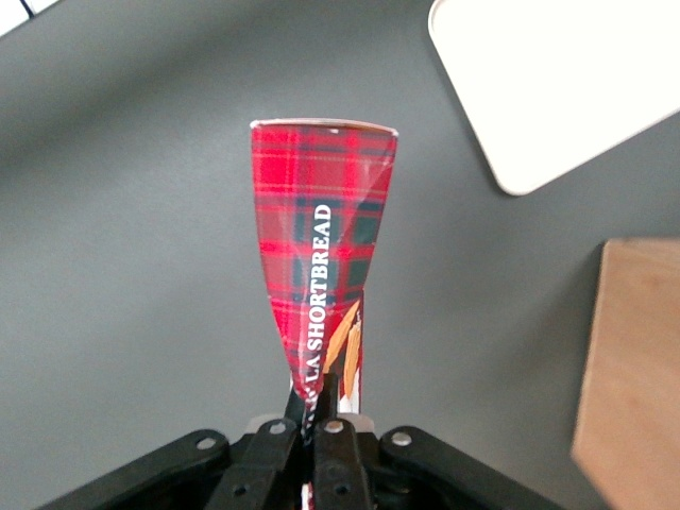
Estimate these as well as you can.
Distance of the point at x=634, y=327 from the lens? about 518 millimeters
Could you estimate how far the point at x=400, y=451 is from the camera? about 104 millimeters
How far from the camera would you say the point at x=588, y=83 is? about 518 millimeters
Distance between the point at x=390, y=86 and the point at x=325, y=487 please about 506 millimeters
Where along the depth axis is the point at x=134, y=359, counting from the camera? about 595 millimeters
Please verify whether the lens is less than 700 millimeters from the point at x=390, y=86. yes
